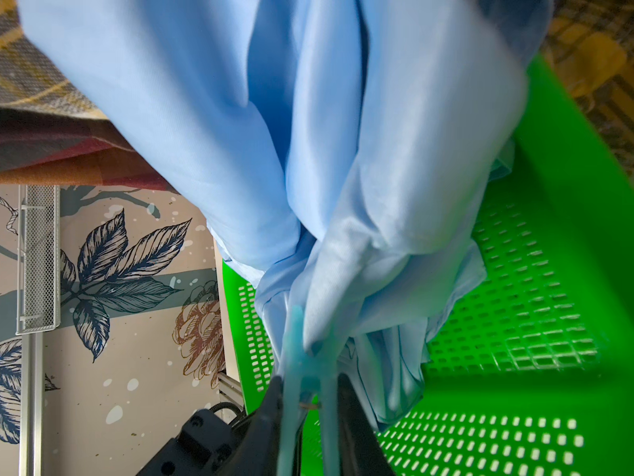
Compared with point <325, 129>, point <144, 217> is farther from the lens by 61.3 cm.
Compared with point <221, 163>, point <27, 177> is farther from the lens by 5.0 cm.
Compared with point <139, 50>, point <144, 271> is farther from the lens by 61.5 cm.
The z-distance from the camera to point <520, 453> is 16.7 cm.
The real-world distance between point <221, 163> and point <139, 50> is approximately 3.6 cm.
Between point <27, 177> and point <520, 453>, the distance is 32.2 cm.
